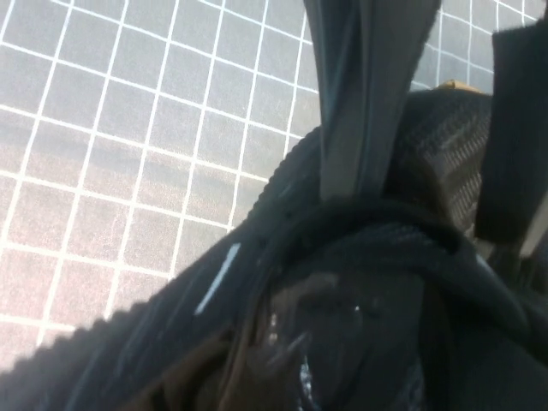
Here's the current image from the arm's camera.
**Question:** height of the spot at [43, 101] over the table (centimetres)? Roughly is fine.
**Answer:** The spot at [43, 101] is 0 centimetres above the table.

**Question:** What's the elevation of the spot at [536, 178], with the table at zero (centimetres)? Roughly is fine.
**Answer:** The spot at [536, 178] is 29 centimetres above the table.

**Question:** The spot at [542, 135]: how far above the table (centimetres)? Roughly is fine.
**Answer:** The spot at [542, 135] is 30 centimetres above the table.

